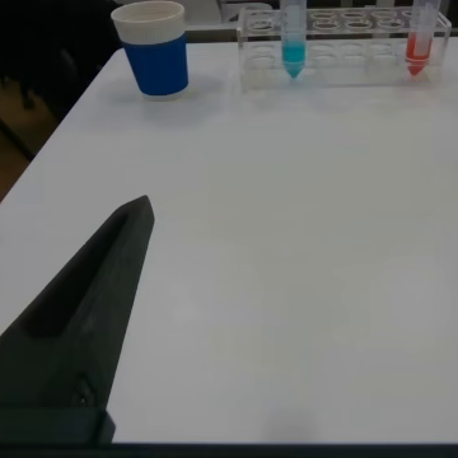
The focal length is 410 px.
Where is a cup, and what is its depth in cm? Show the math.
Location: (152, 65)
Edges: (126, 52), (184, 48)
Size in the image = √((184 − 126)² + (52 − 48)²) = 58 px
Real size ≈ 6.3 cm
Distance from the camera = focal length × real size ÷ size in the image = 410 × 6.3 ÷ 58 = 44.5 cm
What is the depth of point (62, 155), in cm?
40.4
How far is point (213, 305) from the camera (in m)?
0.270
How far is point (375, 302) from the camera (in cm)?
27.0
